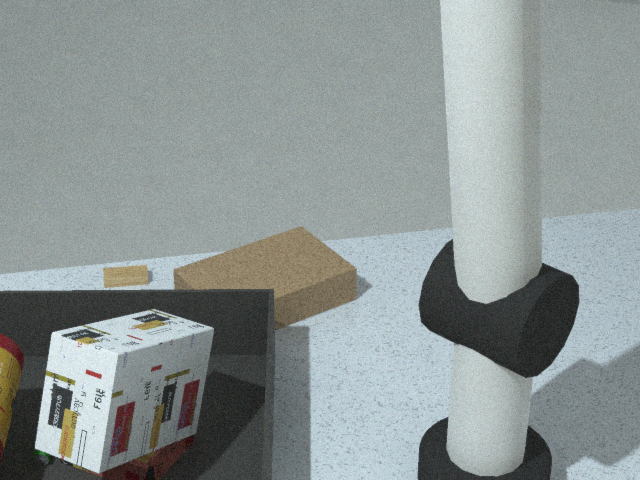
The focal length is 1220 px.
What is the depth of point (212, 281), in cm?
119.8
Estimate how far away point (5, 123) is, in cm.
323.8
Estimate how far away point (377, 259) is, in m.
1.307
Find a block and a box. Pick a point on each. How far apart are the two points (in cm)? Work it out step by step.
Block: pixel (125, 276), depth ≈ 125.5 cm
Box: pixel (281, 268), depth ≈ 121.9 cm
Difference across the image ≈ 16.2 cm
Depth difference = 125.5 − 121.9 = 3.6 cm
Distance = √(difference across the image² + depth difference²) = √(16.2² + 3.6²) = 16.6 cm
